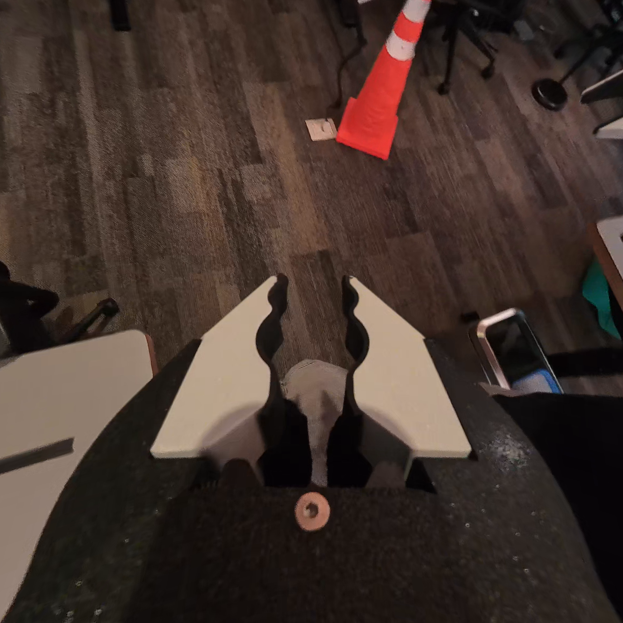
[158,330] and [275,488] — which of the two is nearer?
[275,488]

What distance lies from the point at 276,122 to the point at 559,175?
5.590 feet

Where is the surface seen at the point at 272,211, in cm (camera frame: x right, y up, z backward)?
(-18.5, 47.9, -138.2)

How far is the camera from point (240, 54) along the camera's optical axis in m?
1.584

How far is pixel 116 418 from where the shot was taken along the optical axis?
71 mm

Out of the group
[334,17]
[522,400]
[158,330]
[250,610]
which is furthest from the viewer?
[334,17]

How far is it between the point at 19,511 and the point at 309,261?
113.4 centimetres

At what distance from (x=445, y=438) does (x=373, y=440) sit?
0.016 m

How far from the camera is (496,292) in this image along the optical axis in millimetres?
1453

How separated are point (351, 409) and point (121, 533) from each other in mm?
50

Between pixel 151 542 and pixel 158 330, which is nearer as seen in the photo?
pixel 151 542

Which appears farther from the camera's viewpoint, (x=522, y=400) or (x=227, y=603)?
(x=522, y=400)

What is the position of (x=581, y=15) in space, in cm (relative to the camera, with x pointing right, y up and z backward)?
(207.5, 227.3, -216.9)

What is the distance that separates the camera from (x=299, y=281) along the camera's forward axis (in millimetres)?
1316

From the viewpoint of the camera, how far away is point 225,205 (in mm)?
1353

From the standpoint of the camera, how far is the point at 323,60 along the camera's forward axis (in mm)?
1664

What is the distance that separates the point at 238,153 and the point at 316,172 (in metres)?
0.395

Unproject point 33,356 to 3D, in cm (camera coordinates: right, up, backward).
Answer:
(-47.8, -7.7, -50.7)

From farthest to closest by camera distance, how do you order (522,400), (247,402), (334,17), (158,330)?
1. (334,17)
2. (158,330)
3. (522,400)
4. (247,402)

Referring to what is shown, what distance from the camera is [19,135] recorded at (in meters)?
1.292

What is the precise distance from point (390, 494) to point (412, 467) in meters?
0.014

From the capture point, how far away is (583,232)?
163.7cm

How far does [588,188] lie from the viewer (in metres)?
1.730
